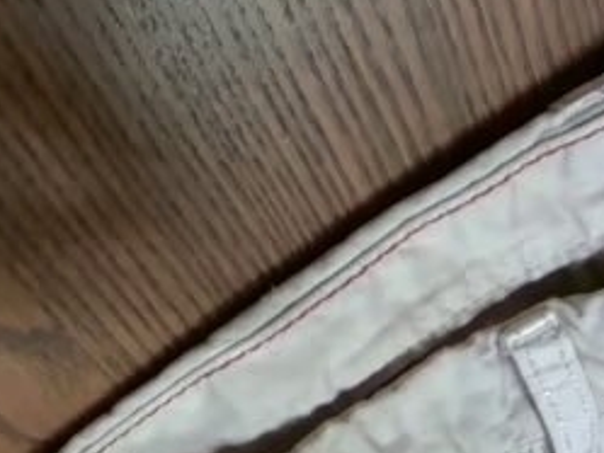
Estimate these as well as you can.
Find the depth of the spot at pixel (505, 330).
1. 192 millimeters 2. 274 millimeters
1. 192 millimeters
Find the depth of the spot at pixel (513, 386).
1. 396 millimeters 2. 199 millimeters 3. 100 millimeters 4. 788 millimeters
2. 199 millimeters
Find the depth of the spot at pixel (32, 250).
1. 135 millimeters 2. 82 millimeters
1. 135 millimeters
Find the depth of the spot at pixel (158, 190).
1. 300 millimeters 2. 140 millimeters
2. 140 millimeters
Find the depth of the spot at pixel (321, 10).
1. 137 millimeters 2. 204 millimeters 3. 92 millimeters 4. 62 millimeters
1. 137 millimeters
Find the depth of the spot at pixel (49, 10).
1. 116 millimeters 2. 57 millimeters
1. 116 millimeters
